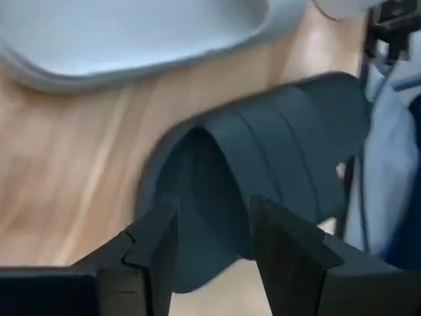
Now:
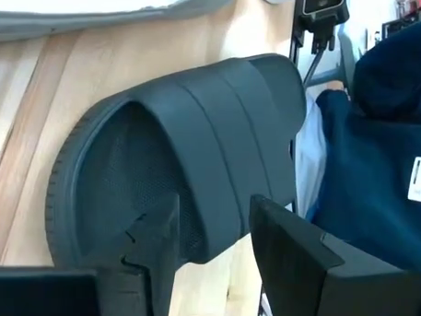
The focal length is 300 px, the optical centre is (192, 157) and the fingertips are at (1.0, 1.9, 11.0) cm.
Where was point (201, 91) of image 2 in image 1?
[253, 117]
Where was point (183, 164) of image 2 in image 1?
[238, 178]
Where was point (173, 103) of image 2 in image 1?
[229, 128]
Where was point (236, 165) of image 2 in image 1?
[286, 179]
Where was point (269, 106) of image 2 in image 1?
[317, 128]
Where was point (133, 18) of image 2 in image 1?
[200, 60]
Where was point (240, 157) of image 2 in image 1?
[290, 172]
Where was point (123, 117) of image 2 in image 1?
[191, 140]
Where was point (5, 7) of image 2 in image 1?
[112, 66]
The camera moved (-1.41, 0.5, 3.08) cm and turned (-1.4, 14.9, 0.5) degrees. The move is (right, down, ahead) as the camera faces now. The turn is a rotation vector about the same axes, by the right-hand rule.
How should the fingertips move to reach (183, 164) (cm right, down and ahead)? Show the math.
Same point in image 1: (238, 178)
Lens distortion: small
Without the rotation = (238, 178) rotated by (1.4, -14.9, -0.5) degrees = (160, 170)
Disparity in x = 160 − 183 = -23 px
Pixels from centre = 160 − 192 = -32 px
Depth = (focal length × move right − pixels from centre × move ahead) ÷ disparity = (300 × (-1.41) − (-32) × 3.08) ÷ (-23) = (-423 − (-98.56)) ÷ (-23) = -324.44 ÷ (-23) = 14.1 cm
Right of the camera = (x − centre x) × depth ÷ focal length = (183 − 192) × 14.1 ÷ 300 = -0.4 cm
Down from the camera = (y − centre y) × depth ÷ focal length = (164 − 157) × 14.1 ÷ 300 = 0.3 cm
Offset = (right, down, depth) − fingertips = (-0.4, 0.3, 14.1) − (1.0, 1.9, 11.0) = (-1.4, -1.6, 3.1) cm
Between the fingers? no
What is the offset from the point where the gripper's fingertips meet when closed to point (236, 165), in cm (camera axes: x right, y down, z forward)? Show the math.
Same point in image 1: (286, 179)
Lens distortion: small
Without the rotation = (286, 179) rotated by (1.4, -14.9, -0.5) degrees = (205, 170)
Disparity in x = 205 − 236 = -31 px
Pixels from centre = 205 − 192 = 13 px
Depth = (focal length × move right − pixels from centre × move ahead) ÷ disparity = (300 × (-1.41) − 13 × 3.08) ÷ (-31) = (-423 − 40.04) ÷ (-31) = -463.04 ÷ (-31) = 14.9 cm
Right of the camera = (x − centre x) × depth ÷ focal length = (236 − 192) × 14.9 ÷ 300 = 2.2 cm
Down from the camera = (y − centre y) × depth ÷ focal length = (165 − 157) × 14.9 ÷ 300 = 0.4 cm
Offset = (right, down, depth) − fingertips = (2.2, 0.4, 14.9) − (1.0, 1.9, 11.0) = (1.2, -1.5, 3.9) cm
Between the fingers? no
